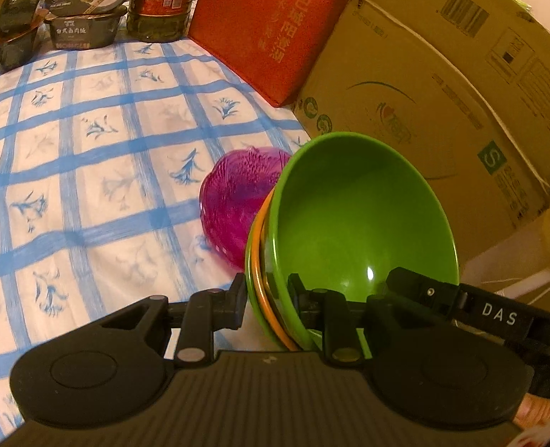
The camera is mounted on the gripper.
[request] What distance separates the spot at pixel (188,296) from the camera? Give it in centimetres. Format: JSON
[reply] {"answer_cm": 27.5}
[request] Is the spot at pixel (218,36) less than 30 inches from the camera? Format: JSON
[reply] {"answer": true}
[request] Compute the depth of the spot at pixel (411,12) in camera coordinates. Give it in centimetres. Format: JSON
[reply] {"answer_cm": 22.4}
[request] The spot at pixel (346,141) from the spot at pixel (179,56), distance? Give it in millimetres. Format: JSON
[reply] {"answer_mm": 493}
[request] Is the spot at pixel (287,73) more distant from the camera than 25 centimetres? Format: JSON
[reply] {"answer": true}
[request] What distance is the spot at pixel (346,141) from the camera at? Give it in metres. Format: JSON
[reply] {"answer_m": 0.154}
